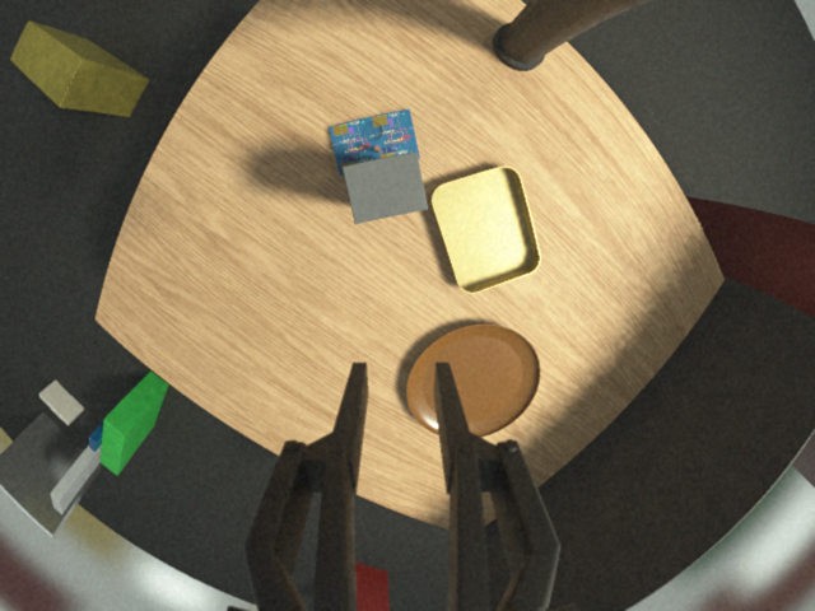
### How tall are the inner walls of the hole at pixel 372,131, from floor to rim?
0.004 m

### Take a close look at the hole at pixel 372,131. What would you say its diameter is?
0.032 m

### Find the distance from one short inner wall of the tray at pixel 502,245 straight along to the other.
0.180 m

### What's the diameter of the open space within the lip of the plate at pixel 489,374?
0.259 m

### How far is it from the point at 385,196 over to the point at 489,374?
0.436 m

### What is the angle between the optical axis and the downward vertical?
21 deg

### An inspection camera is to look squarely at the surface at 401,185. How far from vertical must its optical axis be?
0 deg

